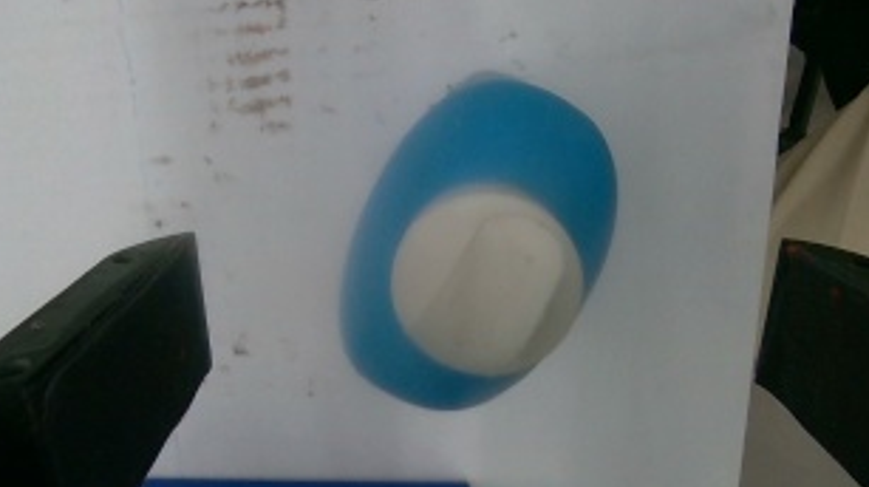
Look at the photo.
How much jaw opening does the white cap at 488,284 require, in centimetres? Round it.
My estimate is 3 cm.

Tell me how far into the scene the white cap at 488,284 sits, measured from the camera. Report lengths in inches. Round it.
Estimated at 4 in.

